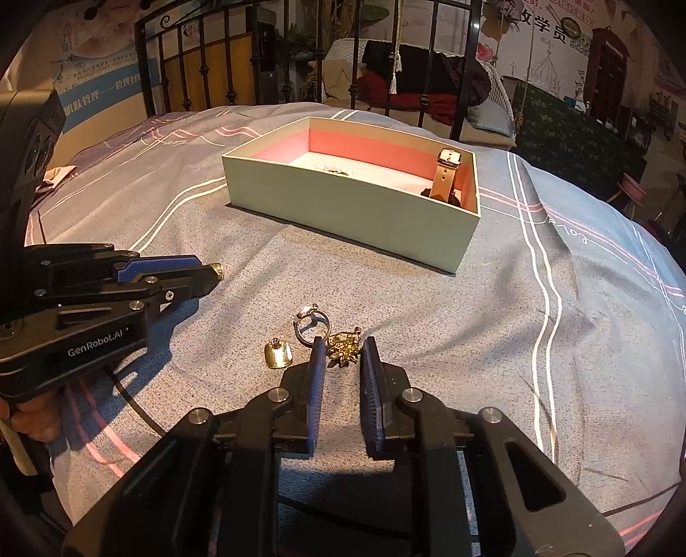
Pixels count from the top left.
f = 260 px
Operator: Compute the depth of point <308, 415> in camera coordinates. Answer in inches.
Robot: I'd estimate 2.8 in.
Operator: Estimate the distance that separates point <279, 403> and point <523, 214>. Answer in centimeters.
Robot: About 29.8 cm apart.
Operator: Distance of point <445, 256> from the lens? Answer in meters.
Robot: The camera is 0.164 m from point <445, 256>.
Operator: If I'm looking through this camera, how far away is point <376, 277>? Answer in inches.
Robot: 6.4 in.
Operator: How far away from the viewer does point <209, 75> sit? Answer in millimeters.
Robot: 671 mm.
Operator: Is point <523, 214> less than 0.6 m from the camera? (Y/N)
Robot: Y
